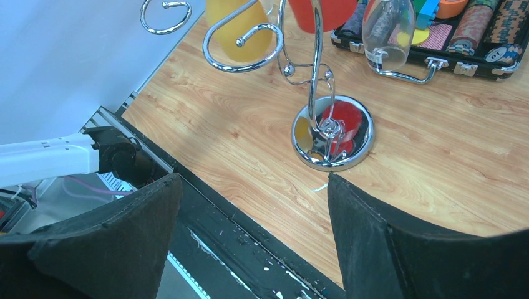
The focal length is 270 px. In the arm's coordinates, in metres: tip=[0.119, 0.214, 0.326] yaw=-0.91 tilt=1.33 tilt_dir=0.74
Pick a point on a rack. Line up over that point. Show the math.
Rack: at (333, 144)
Spot straight below the gripper: (326, 239)
Offset right in the picture ≈ 0.029 m
Offset up in the picture ≈ 0.151 m
Picture right, in the arm's axes = (cos(yaw), sin(yaw)) = (cos(-0.91), sin(-0.91)) = (0.614, -0.790)
Picture up, in the arm's axes = (-sin(yaw), cos(yaw)) = (0.790, 0.614)
Move = offset right × picture right + offset up × picture up = 0.029 × (0.614, -0.790) + 0.151 × (0.790, 0.614) = (0.137, 0.070) m
Target = tip + move = (0.119, 0.214) + (0.137, 0.070) = (0.256, 0.284) m
Distance to move = √(0.137² + 0.070²) = 0.154 m
Already lined up (within 0.02 m)? 0.154 ≥ 0.02, so no
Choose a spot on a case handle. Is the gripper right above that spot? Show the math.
Case handle: at (438, 63)
Spot straight below the gripper: (326, 239)
Offset right in the picture ≈ 0.212 m
Offset up in the picture ≈ 0.261 m
Picture right, in the arm's axes = (cos(yaw), sin(yaw)) = (cos(-0.91), sin(-0.91)) = (0.614, -0.790)
Picture up, in the arm's axes = (-sin(yaw), cos(yaw)) = (0.790, 0.614)
Move = offset right × picture right + offset up × picture up = 0.212 × (0.614, -0.790) + 0.261 × (0.790, 0.614) = (0.336, -0.007) m
Target = tip + move = (0.119, 0.214) + (0.336, -0.007) = (0.455, 0.207) m
Distance to move = √(0.336² + (-0.007)²) = 0.336 m
Lined up (within 0.02 m)? 0.336 ≥ 0.02, so no
